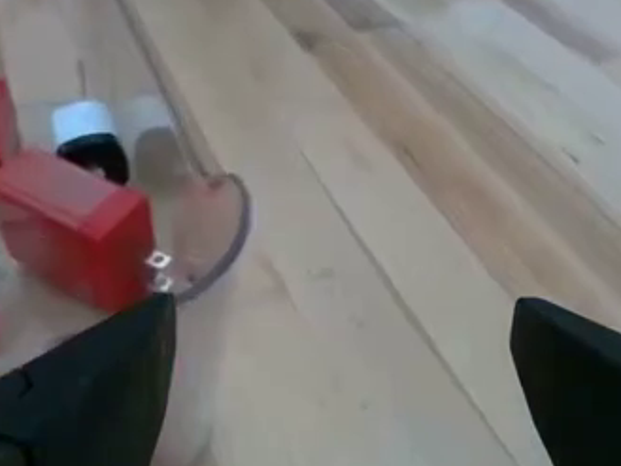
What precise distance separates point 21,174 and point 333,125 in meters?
0.170

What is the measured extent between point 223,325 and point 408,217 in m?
0.105

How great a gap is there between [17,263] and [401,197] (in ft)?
0.576

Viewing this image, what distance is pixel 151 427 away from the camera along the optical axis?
0.093 m

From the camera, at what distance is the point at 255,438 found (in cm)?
21.0

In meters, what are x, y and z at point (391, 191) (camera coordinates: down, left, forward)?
(-0.021, -0.040, 0.304)

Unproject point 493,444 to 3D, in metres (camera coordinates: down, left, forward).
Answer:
(0.074, -0.064, 0.217)

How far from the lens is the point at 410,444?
214mm

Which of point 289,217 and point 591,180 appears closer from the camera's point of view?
point 289,217

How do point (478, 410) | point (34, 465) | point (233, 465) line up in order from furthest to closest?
point (478, 410) > point (233, 465) > point (34, 465)

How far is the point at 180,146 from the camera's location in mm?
314

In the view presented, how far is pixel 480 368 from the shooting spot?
0.238 meters

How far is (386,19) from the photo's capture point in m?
0.428

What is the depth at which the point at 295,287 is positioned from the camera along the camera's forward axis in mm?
257

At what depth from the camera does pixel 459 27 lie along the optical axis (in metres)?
0.427

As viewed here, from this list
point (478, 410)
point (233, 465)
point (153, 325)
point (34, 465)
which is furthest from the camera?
point (478, 410)

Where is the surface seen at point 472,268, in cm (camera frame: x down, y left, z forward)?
(1.6, -7.1, 27.3)

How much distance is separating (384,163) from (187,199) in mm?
103

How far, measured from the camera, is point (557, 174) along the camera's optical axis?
0.325m

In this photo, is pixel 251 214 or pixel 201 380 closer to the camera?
pixel 201 380

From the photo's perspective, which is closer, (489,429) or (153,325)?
(153,325)

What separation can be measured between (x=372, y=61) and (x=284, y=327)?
21.2 cm

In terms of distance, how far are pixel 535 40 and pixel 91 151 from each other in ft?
1.032
